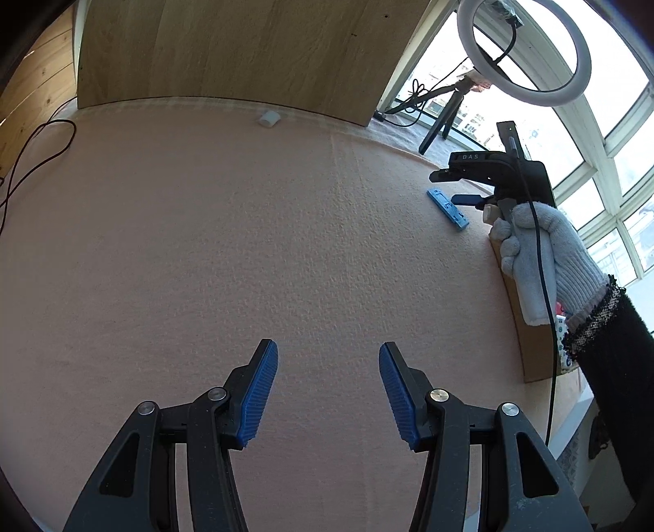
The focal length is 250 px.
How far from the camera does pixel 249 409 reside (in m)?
0.073

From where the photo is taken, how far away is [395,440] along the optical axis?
0.169 m

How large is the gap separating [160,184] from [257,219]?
4.35 inches

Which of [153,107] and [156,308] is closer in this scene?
[156,308]

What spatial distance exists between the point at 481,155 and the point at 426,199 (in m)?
0.114

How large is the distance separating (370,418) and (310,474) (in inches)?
2.53

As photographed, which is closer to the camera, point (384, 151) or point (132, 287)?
point (132, 287)

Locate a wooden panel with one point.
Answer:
(245, 49)

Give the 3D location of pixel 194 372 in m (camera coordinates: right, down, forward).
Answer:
(-0.091, 0.064, 0.145)

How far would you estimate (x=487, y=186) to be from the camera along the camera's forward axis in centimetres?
48.0

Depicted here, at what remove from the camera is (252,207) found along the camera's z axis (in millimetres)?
219

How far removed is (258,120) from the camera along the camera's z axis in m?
0.287

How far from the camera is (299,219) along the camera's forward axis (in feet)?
0.760

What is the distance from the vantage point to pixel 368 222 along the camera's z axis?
0.863 feet

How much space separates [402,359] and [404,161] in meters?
0.358

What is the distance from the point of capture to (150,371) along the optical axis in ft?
0.435

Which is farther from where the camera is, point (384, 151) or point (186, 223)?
point (384, 151)

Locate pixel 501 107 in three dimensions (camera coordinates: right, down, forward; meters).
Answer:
(0.481, -0.476, 0.450)
